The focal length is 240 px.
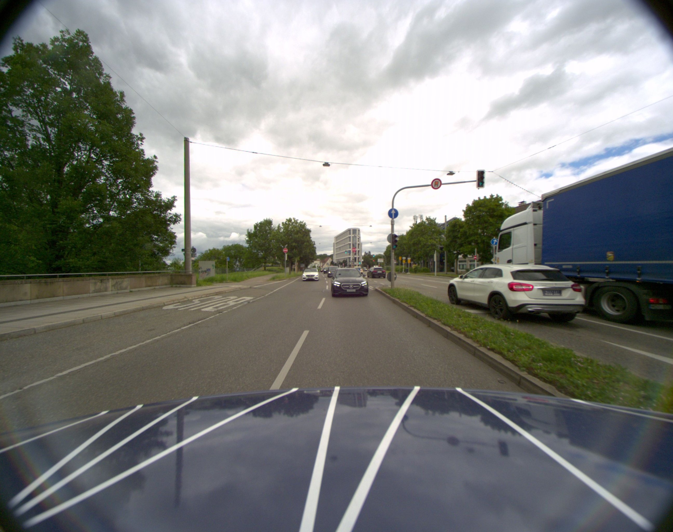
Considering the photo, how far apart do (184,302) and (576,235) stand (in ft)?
48.4

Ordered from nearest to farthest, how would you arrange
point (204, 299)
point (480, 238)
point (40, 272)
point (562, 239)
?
point (562, 239) < point (204, 299) < point (40, 272) < point (480, 238)

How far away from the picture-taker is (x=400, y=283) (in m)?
23.1

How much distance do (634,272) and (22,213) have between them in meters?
25.6

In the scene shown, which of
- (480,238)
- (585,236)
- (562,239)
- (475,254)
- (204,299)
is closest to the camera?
(585,236)

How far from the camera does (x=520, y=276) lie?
19.2 ft

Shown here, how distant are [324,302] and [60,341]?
8.14m

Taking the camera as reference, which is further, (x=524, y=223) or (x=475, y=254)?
(x=475, y=254)

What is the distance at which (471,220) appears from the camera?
32.4m

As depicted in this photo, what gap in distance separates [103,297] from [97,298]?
30 cm

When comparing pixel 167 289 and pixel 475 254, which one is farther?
pixel 475 254

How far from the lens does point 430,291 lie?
50.3 ft

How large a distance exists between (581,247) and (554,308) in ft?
12.8

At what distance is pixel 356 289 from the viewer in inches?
508

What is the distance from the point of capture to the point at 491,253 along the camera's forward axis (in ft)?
107

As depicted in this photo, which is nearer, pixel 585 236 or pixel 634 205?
pixel 634 205

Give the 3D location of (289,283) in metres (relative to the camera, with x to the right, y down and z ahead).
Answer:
(-4.80, 1.47, 23.56)

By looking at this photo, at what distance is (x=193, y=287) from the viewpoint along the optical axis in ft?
51.9

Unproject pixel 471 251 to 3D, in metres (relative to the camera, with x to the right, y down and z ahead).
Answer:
(19.09, -2.52, 33.71)

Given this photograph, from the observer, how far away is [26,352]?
191 inches

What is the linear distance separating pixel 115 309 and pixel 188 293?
4619 mm

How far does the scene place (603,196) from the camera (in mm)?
6407

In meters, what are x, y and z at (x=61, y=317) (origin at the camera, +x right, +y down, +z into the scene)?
(-8.53, 1.49, 7.29)
